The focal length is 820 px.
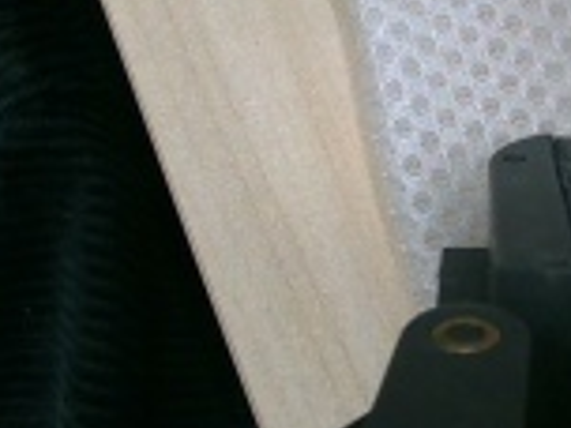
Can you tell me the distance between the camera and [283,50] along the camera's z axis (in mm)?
123

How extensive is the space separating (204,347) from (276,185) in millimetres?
30

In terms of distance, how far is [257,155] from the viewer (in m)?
0.123

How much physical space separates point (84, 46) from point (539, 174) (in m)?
0.087

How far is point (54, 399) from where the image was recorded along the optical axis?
0.151 meters

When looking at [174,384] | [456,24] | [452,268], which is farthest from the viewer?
[174,384]

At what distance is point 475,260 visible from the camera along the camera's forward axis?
82 millimetres

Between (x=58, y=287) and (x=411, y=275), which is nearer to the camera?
(x=411, y=275)

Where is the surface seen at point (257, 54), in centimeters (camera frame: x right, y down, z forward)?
(-0.4, -2.4, 12.4)

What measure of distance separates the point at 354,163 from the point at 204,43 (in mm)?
30

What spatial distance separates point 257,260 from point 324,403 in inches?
0.87

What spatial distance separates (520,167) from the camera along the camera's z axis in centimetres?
8.6

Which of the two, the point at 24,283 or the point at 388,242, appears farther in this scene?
the point at 24,283

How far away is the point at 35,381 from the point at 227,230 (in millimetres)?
52

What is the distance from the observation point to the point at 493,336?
6.2 cm

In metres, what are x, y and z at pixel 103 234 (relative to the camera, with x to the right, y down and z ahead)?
(-0.028, 0.003, 0.143)

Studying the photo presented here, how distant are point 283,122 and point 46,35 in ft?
0.151

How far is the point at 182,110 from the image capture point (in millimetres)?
127

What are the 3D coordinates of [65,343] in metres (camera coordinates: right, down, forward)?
(-0.034, 0.021, 0.146)

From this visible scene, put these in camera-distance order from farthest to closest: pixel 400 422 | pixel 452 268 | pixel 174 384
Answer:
pixel 174 384
pixel 452 268
pixel 400 422

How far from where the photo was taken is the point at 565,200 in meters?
0.077

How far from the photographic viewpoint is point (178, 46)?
0.128 meters

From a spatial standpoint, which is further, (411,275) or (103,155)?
(103,155)
